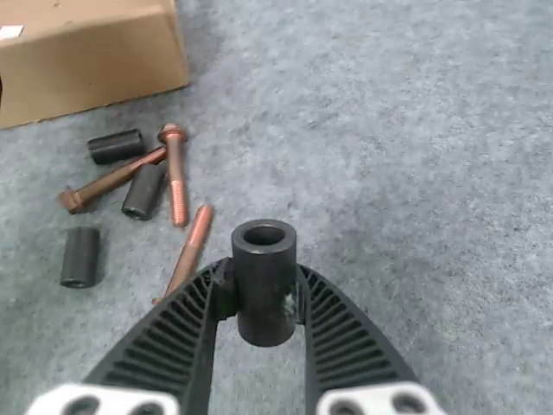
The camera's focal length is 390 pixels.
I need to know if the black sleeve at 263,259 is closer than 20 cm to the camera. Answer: yes
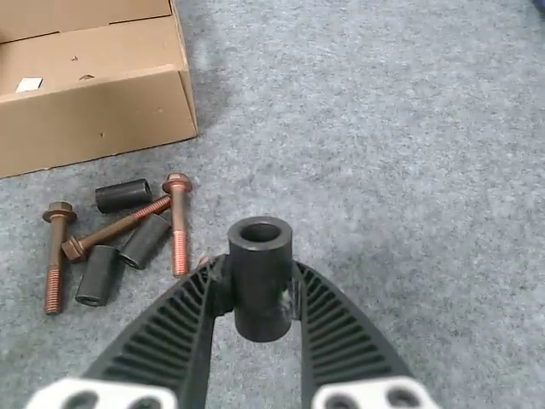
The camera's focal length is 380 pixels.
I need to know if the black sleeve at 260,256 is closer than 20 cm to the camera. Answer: yes
